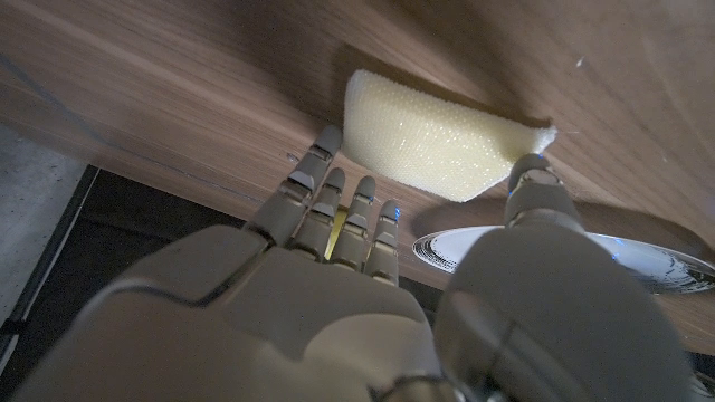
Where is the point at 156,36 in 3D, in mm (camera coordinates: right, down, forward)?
(-116, -91, 140)

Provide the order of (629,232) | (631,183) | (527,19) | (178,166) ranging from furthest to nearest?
(178,166), (629,232), (631,183), (527,19)

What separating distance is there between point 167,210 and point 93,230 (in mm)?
132

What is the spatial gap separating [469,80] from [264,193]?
12.54 inches

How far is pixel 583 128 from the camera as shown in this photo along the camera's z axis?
0.118 m

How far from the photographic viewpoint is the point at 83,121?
0.297 metres

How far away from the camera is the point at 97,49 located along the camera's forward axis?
16.6cm

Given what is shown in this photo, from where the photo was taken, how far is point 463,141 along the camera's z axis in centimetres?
12.7

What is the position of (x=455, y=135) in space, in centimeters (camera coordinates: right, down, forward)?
(4.8, -3.5, 12.7)

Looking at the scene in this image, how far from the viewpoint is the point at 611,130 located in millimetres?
114

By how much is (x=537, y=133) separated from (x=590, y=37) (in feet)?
0.135

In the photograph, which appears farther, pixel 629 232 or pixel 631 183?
pixel 629 232

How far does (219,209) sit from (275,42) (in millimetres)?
531

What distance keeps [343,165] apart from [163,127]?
194 mm

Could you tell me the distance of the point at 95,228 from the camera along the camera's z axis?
52.6 centimetres

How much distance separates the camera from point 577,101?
0.348ft

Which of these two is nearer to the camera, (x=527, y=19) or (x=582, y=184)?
(x=527, y=19)

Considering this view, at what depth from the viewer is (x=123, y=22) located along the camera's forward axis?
13.8 cm

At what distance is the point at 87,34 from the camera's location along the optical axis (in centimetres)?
15.5

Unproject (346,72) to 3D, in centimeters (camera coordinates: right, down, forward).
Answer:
(-0.8, -6.5, 12.7)

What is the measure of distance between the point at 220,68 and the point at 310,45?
69mm

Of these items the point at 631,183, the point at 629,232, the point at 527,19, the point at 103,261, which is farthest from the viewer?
the point at 103,261
